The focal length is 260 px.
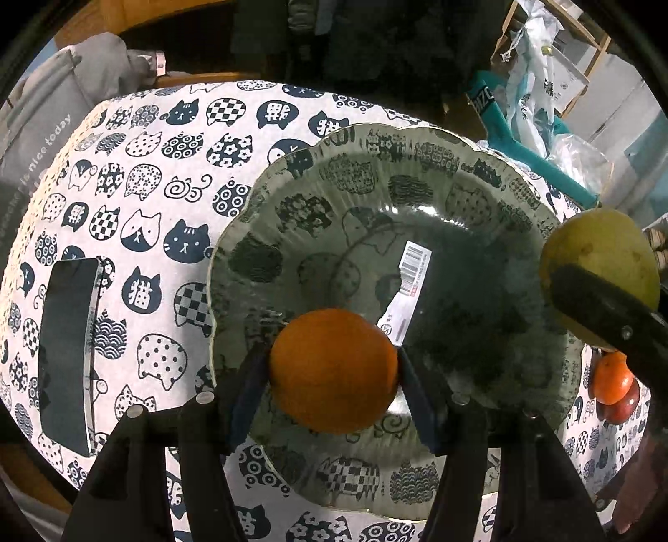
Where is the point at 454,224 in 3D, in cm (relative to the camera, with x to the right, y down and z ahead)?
(10.0, -4.6, 18.9)

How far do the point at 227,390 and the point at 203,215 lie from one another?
0.144m

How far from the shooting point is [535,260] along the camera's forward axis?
0.507 ft

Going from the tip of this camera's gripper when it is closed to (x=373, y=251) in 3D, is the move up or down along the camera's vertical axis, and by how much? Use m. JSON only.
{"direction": "up", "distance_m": 0.056}

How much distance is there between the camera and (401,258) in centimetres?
17.9

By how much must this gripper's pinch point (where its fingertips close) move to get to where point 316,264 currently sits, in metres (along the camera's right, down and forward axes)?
(-0.011, -0.047, 0.045)

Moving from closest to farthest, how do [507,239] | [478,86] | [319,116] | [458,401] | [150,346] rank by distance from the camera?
[458,401], [150,346], [507,239], [319,116], [478,86]

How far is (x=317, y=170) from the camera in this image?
18.7cm

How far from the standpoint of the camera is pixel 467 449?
0.051 m

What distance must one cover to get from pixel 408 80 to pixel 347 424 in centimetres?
58.6

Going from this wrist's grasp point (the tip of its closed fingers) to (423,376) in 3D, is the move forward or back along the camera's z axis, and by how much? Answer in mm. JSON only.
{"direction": "back", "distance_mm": 42}

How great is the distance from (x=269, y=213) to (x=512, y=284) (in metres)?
0.198

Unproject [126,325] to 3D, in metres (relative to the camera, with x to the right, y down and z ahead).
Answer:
(-0.150, 0.033, 0.140)

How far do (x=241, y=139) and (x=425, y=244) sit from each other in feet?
0.580

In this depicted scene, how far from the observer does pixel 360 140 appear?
0.186 meters

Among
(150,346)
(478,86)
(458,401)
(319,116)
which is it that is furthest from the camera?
(478,86)

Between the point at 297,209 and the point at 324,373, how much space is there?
12.9cm

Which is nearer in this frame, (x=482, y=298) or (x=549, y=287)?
(x=549, y=287)

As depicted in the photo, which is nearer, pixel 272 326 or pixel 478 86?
pixel 272 326

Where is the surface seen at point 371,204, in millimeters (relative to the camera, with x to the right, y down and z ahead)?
(30, -60, 191)

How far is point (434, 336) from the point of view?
16.4cm

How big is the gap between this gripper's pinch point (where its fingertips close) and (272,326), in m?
0.048

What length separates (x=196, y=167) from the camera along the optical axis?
17.9 cm

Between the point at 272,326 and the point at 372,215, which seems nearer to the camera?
the point at 272,326

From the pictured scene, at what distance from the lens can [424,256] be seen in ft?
0.594

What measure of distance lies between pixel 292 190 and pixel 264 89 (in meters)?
0.121

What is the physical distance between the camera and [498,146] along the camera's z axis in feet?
1.017
